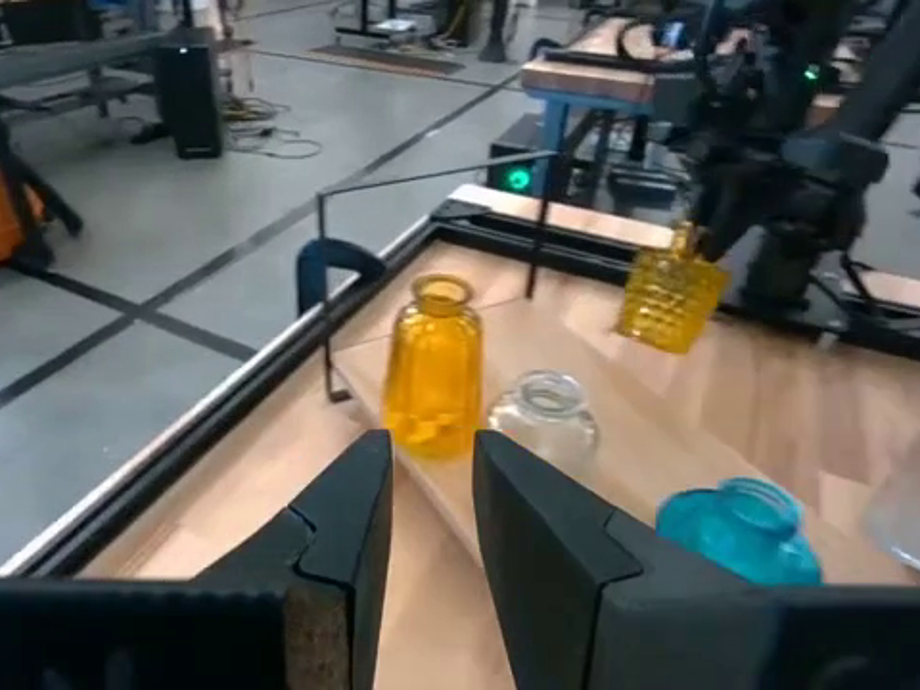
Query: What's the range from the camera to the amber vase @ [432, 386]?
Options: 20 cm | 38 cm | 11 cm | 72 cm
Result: 38 cm
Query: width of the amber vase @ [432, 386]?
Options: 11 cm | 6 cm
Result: 6 cm
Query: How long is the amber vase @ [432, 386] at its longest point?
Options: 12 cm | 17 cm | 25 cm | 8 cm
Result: 12 cm
